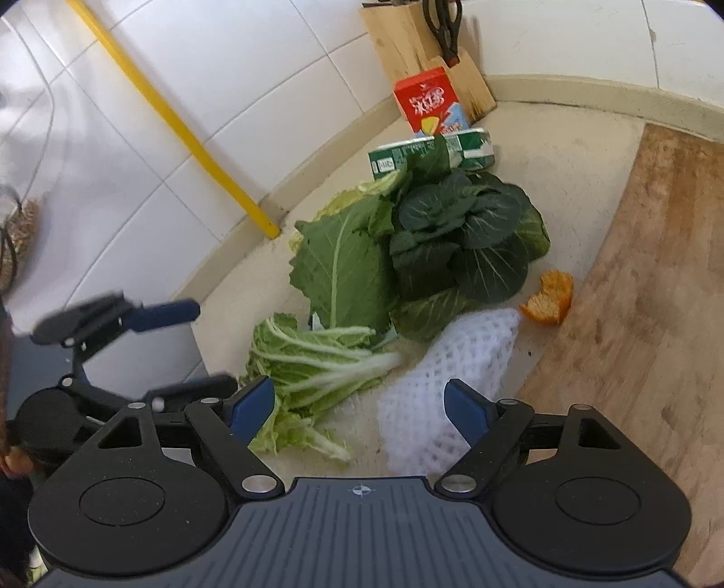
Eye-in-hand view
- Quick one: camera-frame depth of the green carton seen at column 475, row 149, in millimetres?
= 294
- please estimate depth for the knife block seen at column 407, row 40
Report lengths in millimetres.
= 339
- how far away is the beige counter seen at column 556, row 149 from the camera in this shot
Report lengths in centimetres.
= 29.9
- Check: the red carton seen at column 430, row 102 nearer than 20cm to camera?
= No
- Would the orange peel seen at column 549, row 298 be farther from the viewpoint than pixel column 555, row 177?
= No
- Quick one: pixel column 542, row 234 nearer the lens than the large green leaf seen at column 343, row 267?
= Yes
